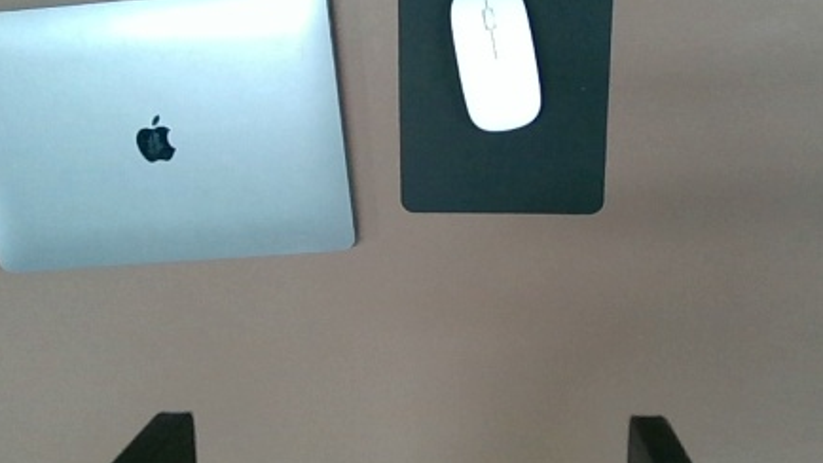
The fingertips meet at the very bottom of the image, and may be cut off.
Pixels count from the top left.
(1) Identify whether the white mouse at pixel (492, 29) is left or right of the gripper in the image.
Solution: right
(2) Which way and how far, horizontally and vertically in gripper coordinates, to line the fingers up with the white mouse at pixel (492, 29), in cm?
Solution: right by 3.5 cm, up by 13.5 cm
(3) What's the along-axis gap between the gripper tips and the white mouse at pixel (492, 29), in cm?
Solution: 38.7 cm
